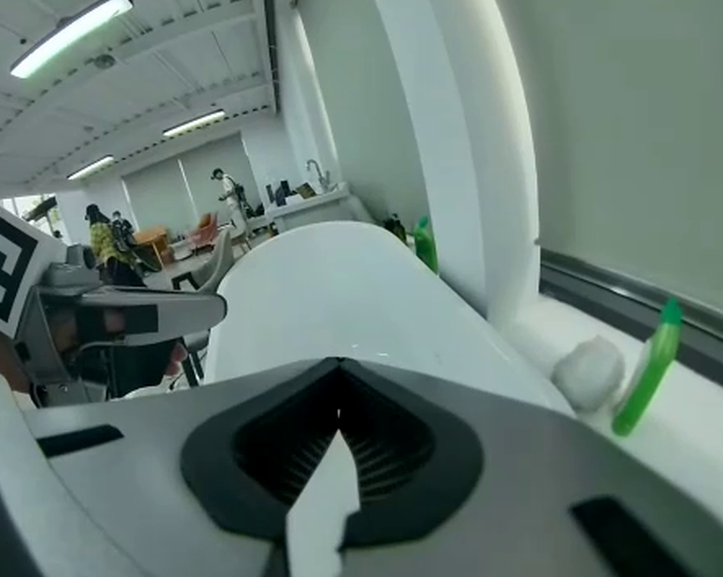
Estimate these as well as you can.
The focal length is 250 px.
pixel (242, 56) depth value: 1998 millimetres
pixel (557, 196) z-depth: 424 millimetres
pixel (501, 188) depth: 452 millimetres
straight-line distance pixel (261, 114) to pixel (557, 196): 4741 millimetres
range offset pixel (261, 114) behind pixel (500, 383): 3056 millimetres
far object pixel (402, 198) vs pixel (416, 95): pixel (402, 198)
